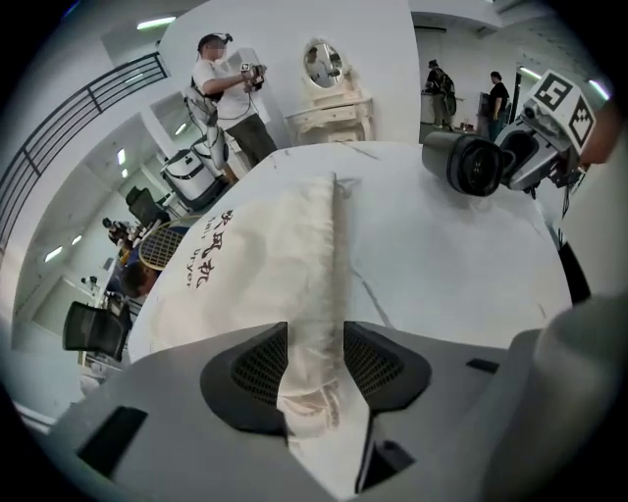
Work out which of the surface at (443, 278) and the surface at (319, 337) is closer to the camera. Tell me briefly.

The surface at (319, 337) is closest.

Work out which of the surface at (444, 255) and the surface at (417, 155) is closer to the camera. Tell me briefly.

The surface at (444, 255) is closest.

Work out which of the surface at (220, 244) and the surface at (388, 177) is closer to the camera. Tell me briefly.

The surface at (220, 244) is closest.

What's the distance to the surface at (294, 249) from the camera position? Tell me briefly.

That's 13.7 centimeters.

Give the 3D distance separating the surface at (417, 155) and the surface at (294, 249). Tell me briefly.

approx 33.7 centimeters

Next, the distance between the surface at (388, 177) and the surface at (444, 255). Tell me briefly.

It comes to 16.0 centimeters.

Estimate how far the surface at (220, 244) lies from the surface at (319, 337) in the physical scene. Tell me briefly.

Straight line: 13.8 centimeters.

